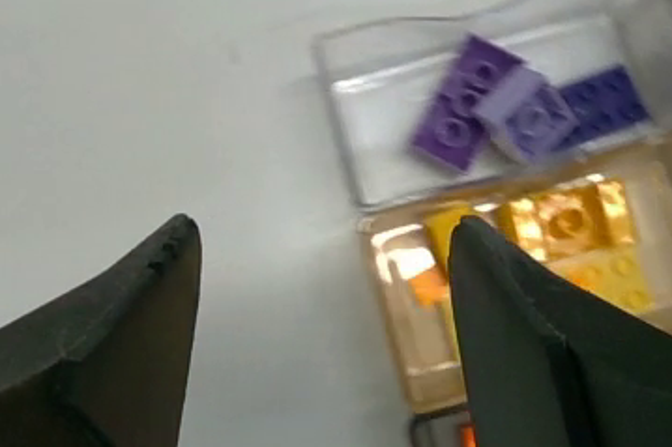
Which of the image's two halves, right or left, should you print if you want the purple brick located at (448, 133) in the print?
right

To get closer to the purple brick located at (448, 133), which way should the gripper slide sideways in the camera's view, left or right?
right

